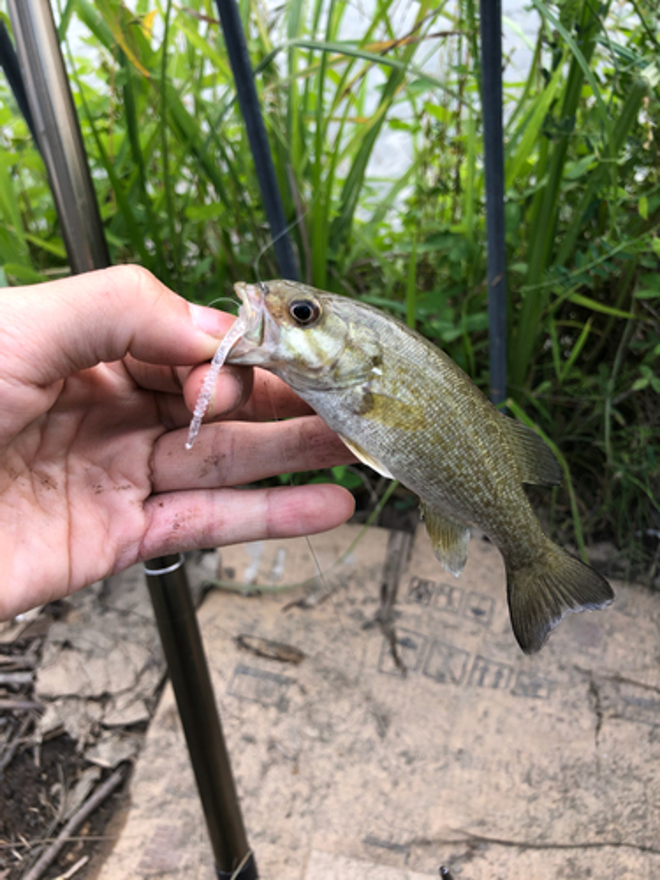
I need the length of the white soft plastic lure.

1.7 inches

